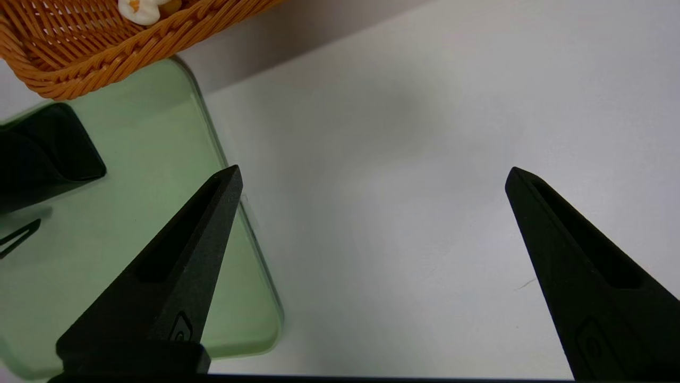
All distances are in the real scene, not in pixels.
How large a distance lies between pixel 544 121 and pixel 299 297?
229 mm

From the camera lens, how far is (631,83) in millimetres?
205

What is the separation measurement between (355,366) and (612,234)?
223 mm

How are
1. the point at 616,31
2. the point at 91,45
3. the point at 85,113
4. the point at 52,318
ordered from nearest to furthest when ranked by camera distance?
1. the point at 616,31
2. the point at 91,45
3. the point at 85,113
4. the point at 52,318

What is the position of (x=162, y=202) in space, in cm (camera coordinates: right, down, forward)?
(-16.1, 0.8, 30.6)

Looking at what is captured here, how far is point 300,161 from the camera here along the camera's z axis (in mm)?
266

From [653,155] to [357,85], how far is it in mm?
191

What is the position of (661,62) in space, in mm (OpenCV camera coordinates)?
(185, -76, 199)

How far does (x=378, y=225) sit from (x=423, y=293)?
0.064 m

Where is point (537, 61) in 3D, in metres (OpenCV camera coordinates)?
(0.121, -0.082, 0.213)

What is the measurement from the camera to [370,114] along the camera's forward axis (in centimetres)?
24.5

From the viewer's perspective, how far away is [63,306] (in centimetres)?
37.2

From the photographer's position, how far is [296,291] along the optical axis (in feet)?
0.975

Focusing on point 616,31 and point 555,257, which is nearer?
point 555,257

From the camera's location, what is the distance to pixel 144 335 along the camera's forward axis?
6.0cm

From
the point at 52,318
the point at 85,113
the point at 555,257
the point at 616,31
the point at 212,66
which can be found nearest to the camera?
the point at 555,257

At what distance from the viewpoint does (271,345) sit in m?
0.311

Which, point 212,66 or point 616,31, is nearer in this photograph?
point 616,31

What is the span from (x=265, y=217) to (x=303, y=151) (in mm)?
66

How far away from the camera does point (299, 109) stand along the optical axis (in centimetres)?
25.6

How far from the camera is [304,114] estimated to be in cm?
25.7

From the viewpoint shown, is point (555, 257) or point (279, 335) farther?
point (279, 335)

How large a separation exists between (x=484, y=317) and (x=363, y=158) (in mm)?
153
